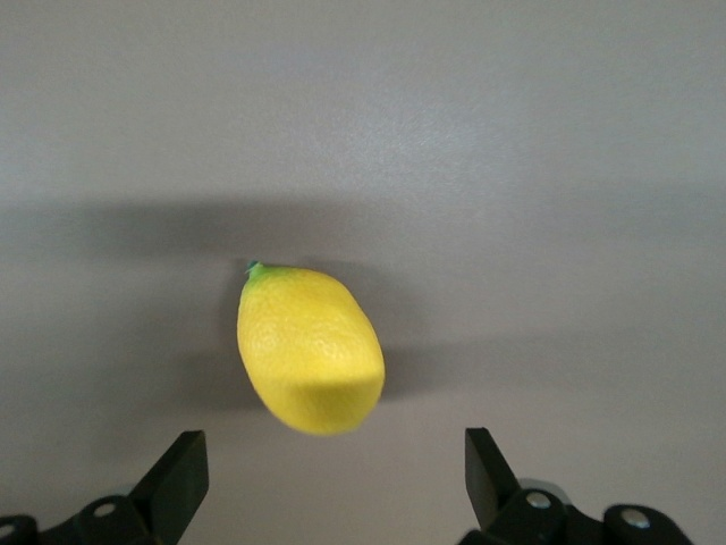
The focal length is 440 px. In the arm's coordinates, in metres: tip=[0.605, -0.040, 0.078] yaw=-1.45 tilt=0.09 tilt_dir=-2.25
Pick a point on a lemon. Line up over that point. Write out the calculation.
Lemon: at (311, 352)
Where the gripper would land: (336, 402)
Gap right in the picture ≈ -0.010 m
Gap up in the picture ≈ 0.021 m
Picture right, in the arm's axes = (cos(yaw), sin(yaw)) = (cos(-1.45), sin(-1.45)) = (0.121, -0.993)
Picture up, in the arm's axes = (-sin(yaw), cos(yaw)) = (0.993, 0.121)
Move = gap right × picture right + gap up × picture up = -0.010 × (0.121, -0.993) + 0.021 × (0.993, 0.121) = (0.020, 0.012) m
Target = tip + move = (0.605, -0.040) + (0.020, 0.012) = (0.625, -0.028) m
Length of the move = √(0.020² + 0.012²) = 0.023 m
Lined up before the move (within 0.02 m)? 0.023 ≥ 0.02, so no
